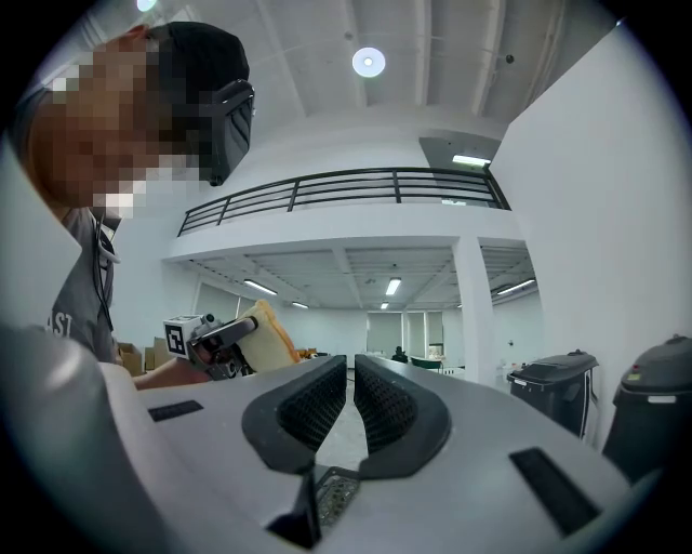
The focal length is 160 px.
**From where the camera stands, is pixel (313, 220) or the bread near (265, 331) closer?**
the bread near (265, 331)

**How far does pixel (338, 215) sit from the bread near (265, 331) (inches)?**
69.1 in

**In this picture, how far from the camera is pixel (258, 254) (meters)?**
2.683 m

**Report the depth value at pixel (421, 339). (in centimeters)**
623.1 cm

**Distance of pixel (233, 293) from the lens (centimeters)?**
462.5 cm

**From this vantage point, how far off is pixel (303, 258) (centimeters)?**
273.1 cm

